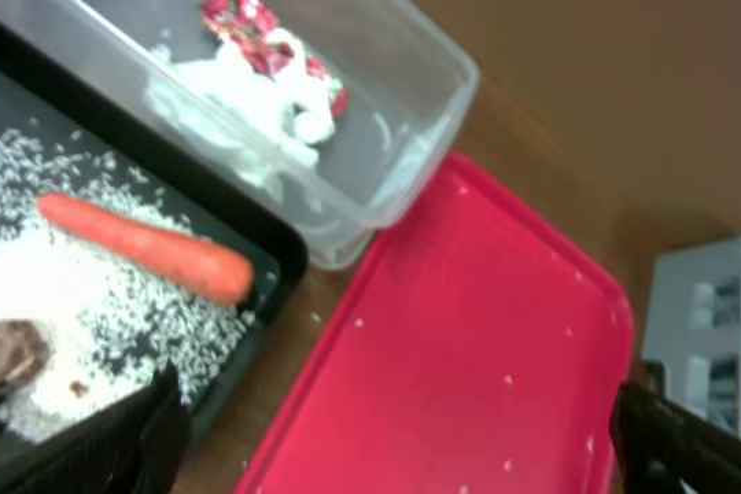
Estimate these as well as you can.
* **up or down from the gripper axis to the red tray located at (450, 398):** down
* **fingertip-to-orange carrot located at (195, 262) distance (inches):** 8.7
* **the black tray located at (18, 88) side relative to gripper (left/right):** left
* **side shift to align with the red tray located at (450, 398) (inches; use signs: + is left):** -1.7
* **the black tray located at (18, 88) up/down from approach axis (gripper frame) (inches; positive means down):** -1.6
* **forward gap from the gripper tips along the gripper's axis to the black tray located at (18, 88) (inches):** 9.2
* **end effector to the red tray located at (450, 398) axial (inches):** 8.1
